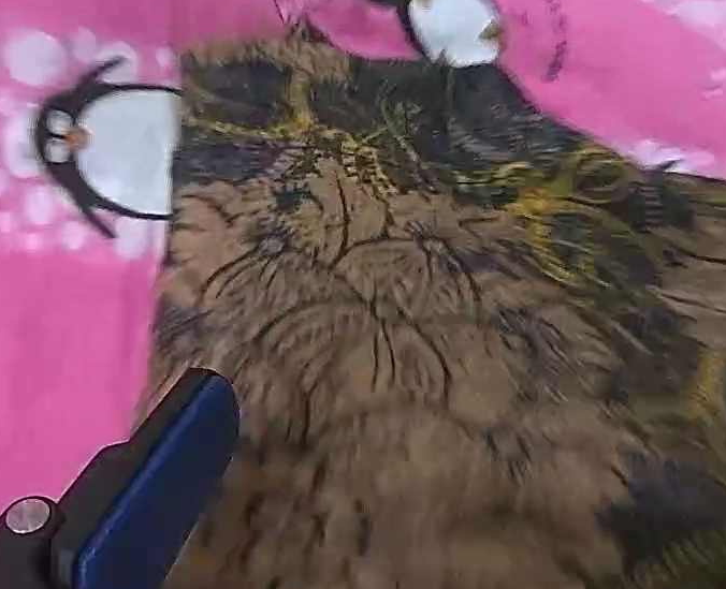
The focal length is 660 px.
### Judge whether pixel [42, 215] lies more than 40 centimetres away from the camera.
no

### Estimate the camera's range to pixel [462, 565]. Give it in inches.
approx. 5.4 inches

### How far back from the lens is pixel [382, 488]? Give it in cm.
approx. 14.2 centimetres

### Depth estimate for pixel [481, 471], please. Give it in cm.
approx. 14.8 centimetres

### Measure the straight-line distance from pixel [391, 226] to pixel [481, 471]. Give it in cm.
approx. 6.2 centimetres

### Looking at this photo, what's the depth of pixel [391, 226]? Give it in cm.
approx. 16.0 centimetres

